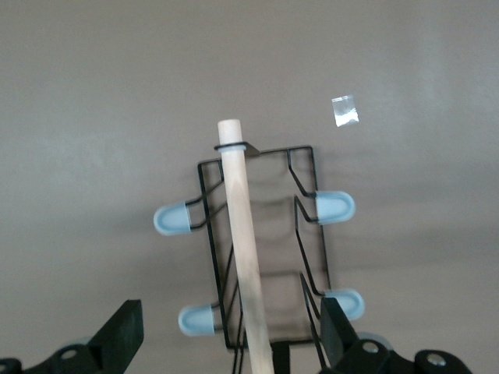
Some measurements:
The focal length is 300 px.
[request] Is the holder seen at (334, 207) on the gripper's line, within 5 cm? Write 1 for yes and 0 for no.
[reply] 0
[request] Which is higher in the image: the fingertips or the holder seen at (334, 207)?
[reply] the holder seen at (334, 207)
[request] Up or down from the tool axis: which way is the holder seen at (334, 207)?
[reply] up
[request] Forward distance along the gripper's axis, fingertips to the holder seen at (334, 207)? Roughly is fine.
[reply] 4 cm
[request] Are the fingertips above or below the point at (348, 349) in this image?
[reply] above
